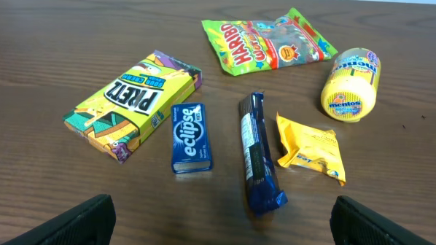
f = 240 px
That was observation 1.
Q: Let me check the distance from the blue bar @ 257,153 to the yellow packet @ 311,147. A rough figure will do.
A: It's about 5 cm.
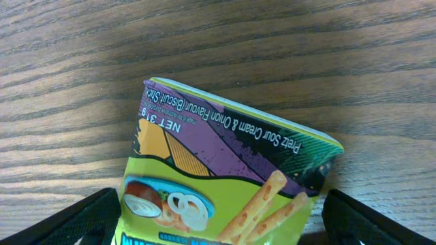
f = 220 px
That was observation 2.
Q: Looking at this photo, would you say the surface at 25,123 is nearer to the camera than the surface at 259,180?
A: no
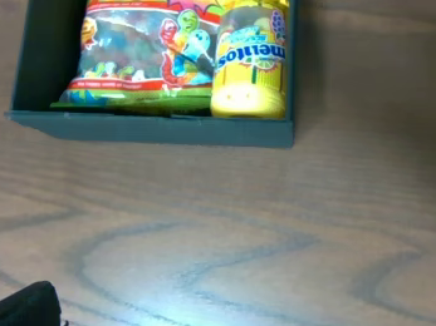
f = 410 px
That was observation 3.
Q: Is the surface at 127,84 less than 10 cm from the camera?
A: no
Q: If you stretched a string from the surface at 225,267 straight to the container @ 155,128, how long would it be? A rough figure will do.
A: Close to 12 cm.
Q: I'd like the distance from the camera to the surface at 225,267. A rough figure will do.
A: Maybe 33 cm.
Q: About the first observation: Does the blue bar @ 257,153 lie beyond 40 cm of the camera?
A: no
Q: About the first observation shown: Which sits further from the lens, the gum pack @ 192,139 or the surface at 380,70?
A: The surface at 380,70 is more distant.
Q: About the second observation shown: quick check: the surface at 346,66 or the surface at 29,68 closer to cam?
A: The nearer one is the surface at 346,66.
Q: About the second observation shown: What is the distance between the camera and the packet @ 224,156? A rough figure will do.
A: The camera is 8 cm from the packet @ 224,156.
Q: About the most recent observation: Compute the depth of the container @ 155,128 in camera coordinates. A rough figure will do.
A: Maybe 30 cm.
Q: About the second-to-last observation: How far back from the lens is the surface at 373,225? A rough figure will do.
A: 7 cm or so.
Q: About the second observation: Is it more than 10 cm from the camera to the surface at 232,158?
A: no
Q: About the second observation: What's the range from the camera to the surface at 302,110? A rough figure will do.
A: Close to 10 cm.
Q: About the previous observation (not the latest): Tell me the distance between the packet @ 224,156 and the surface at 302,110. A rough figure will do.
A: Roughly 5 cm in a straight line.
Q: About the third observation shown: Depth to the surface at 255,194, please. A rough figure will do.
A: Roughly 33 cm from the viewpoint.
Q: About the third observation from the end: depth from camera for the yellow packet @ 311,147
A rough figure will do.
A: Estimated at 22 cm.
